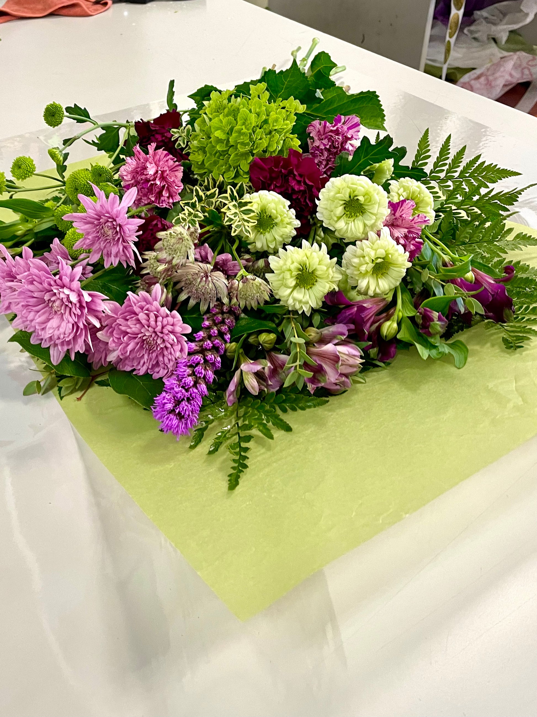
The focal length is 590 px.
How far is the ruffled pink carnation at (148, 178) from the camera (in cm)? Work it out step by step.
Edge pixels: (152, 143), (152, 204)
Actual size ≈ 6.0 cm
Size in the image = 204 - 143 = 61 px
Distance = focal length * actual size / size in the image = 590 * 6.0 / 61 = 58.0 cm
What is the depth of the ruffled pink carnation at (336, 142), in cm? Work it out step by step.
Edge pixels: (327, 122), (328, 177)
Actual size ≈ 5.8 cm
Size in the image = sqrt((328 - 327)^2 + (177 - 122)^2) = 55 px
Distance = focal length * actual size / size in the image = 590 * 5.8 / 55 = 62.2 cm
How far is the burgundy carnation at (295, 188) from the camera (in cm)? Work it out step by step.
Edge pixels: (250, 164), (310, 227)
Actual size ≈ 8.4 cm
Size in the image = sqrt((310 - 250)^2 + (227 - 164)^2) = 87 px
Distance = focal length * actual size / size in the image = 590 * 8.4 / 87 = 57.0 cm
